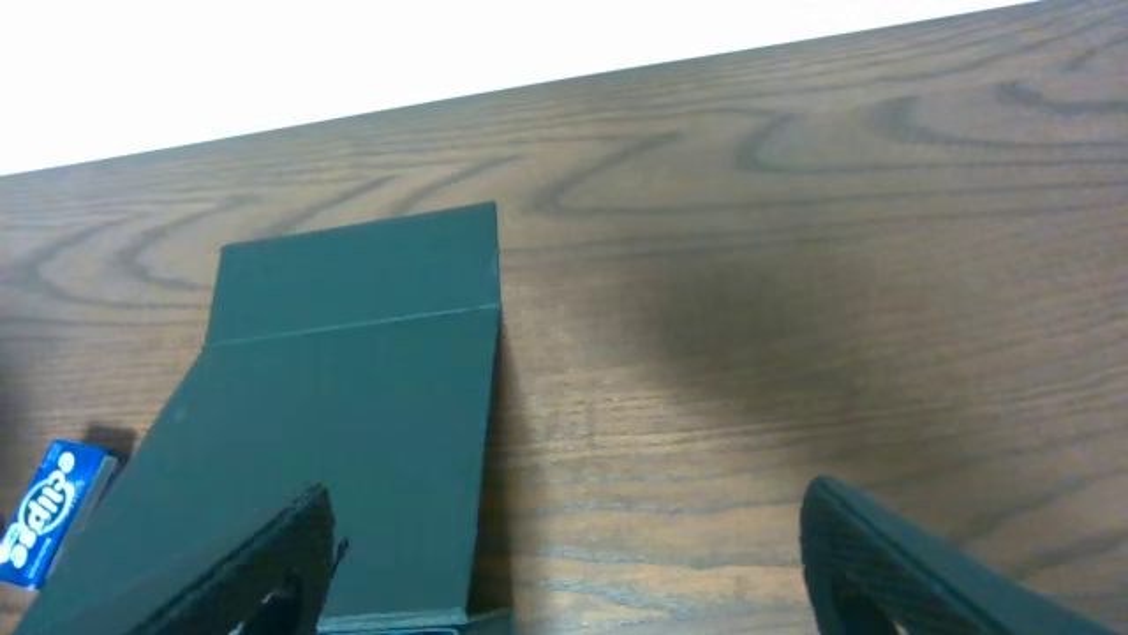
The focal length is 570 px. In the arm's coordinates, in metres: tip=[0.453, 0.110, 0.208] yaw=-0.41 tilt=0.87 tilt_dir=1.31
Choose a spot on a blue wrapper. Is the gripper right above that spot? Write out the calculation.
Blue wrapper: at (76, 468)
Where the gripper would land: (631, 561)
Error right in the picture ≈ -0.319 m
Error up in the picture ≈ 0.046 m
Picture right, in the arm's axes = (cos(yaw), sin(yaw)) = (cos(-0.41), sin(-0.41)) = (0.917, -0.399)
Picture up, in the arm's axes = (-sin(yaw), cos(yaw)) = (0.399, 0.917)
Move = error right · picture right + error up · picture up = -0.319 · (0.917, -0.399) + 0.046 · (0.399, 0.917) = (-0.274, 0.169) m
Target = tip + move = (0.453, 0.110) + (-0.274, 0.169) = (0.179, 0.279) m
Distance to move = √((-0.274)² + 0.169²) = 0.322 m
Lined up (within 0.02 m)? 0.322 ≥ 0.02, so no
